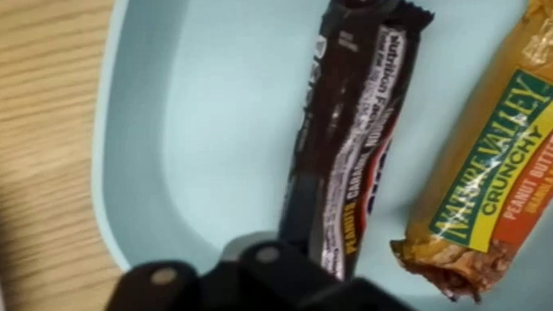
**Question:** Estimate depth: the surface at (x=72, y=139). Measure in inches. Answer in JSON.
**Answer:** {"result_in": 9.3}

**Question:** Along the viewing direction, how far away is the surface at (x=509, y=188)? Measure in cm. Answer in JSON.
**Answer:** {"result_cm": 19.7}

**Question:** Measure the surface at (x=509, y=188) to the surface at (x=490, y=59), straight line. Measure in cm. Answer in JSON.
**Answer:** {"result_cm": 4.9}

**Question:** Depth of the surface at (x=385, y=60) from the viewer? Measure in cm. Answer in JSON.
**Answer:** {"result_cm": 18.0}

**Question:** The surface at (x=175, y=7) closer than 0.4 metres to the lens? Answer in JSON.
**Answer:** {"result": true}

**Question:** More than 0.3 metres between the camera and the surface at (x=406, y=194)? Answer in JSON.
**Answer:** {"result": false}

